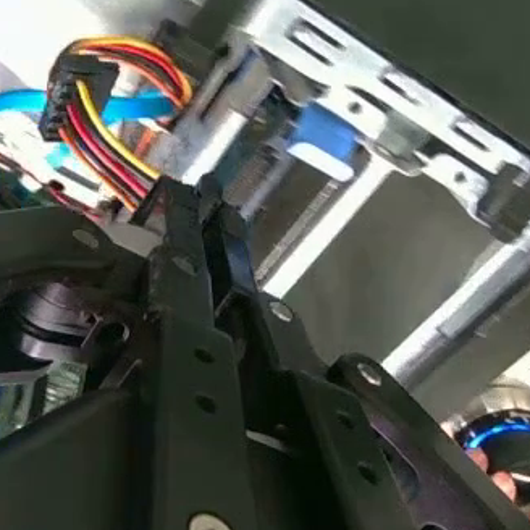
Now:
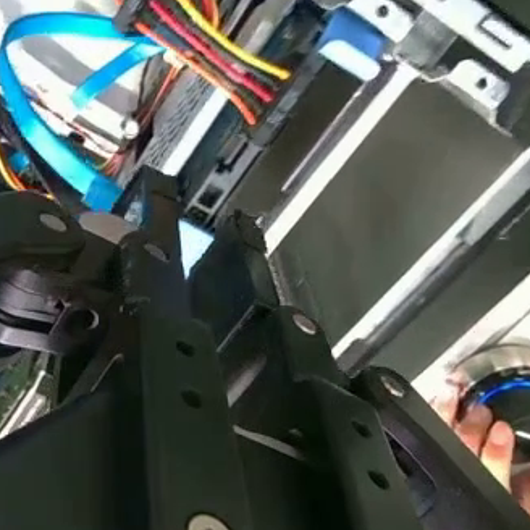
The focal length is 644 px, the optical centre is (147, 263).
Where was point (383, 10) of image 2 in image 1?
[355, 106]
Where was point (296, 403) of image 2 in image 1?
on the gripper
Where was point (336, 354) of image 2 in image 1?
hidden
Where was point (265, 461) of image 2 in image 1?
on the gripper
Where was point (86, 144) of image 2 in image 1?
[68, 192]
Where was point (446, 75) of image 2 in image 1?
[423, 167]
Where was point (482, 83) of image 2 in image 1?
[460, 177]
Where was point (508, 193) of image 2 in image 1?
[487, 287]
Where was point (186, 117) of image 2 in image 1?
hidden
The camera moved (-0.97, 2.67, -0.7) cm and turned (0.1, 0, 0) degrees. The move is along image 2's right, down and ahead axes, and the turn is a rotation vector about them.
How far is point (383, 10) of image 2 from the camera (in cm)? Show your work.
Match in image 1: (355, 106)
Lens distortion: small
With the camera's turn undone = (355, 106) rotated by (-0.1, 0, 0) degrees = (355, 107)
Shift in y = 107 - 10 = 97 px
Pixels from centre = 107 - 263 = -156 px
Depth = (focal length × move down - pixels from centre × move ahead) / shift = (644 × 2.67 - (-156) × (-0.7)) / 97 = (1719.48 - 109.2) / 97 = 1610.28 / 97 = 16.6 cm
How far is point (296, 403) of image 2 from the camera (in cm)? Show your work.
Match in image 1: it moves with the camera, so can't triangulate
Depth by eye ≈ 10.0 cm
